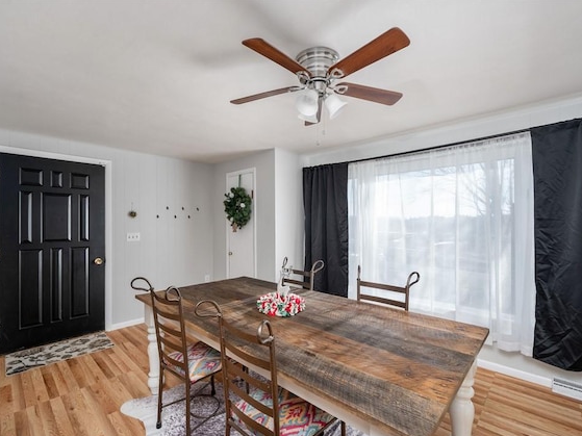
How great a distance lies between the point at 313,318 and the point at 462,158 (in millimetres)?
2223

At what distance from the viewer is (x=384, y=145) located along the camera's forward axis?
3.45 metres

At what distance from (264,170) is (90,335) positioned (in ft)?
9.84

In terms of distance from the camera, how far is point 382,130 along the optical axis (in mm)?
3074

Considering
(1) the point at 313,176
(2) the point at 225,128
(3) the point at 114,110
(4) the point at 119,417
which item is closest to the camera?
(4) the point at 119,417

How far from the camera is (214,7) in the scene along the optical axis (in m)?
1.30

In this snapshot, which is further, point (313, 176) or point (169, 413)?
point (313, 176)

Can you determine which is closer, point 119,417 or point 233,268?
point 119,417

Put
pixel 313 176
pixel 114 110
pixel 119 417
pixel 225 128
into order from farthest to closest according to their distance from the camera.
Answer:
pixel 313 176 > pixel 225 128 > pixel 114 110 > pixel 119 417

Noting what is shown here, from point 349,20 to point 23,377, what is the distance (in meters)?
3.78

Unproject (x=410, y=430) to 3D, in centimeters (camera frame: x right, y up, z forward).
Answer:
(37, -65, 87)

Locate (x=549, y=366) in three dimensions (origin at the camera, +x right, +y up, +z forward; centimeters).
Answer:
(218, -126, 241)

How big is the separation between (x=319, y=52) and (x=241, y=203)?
2.73 meters

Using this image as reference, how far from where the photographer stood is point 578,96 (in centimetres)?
225

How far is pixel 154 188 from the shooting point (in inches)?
162

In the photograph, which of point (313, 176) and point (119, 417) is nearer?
point (119, 417)

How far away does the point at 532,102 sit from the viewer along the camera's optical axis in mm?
2351

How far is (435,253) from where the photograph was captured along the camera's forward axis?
9.72 feet

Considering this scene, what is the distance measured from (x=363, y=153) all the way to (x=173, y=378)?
322cm

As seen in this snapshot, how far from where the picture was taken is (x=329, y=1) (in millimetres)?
1262

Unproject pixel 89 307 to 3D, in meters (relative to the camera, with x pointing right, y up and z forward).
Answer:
(-2.50, -1.11, 3.50)

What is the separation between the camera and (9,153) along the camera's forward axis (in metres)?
3.01

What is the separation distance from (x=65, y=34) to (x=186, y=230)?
10.7 feet
